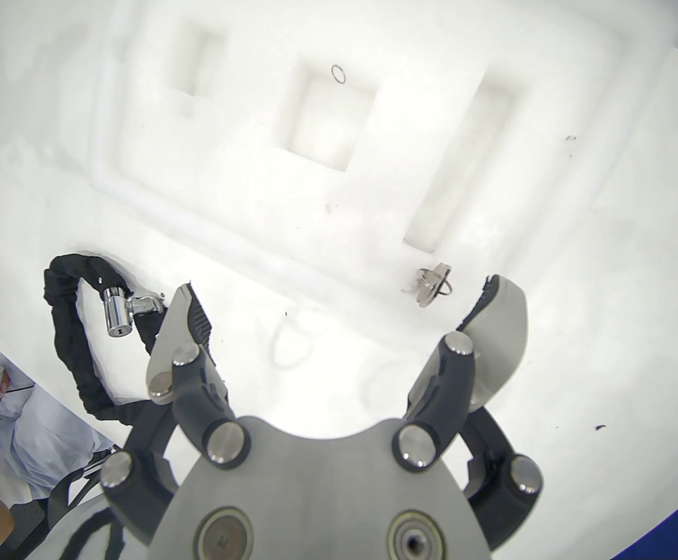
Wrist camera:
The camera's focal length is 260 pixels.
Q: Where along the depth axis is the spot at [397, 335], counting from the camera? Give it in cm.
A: 19.7 cm
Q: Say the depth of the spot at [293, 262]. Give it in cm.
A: 16.0 cm
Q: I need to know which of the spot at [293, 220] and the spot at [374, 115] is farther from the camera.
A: The spot at [293, 220]
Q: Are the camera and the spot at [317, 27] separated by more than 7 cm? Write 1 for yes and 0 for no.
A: 1
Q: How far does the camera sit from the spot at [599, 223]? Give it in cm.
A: 14.3 cm
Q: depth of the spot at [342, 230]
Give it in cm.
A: 15.2 cm
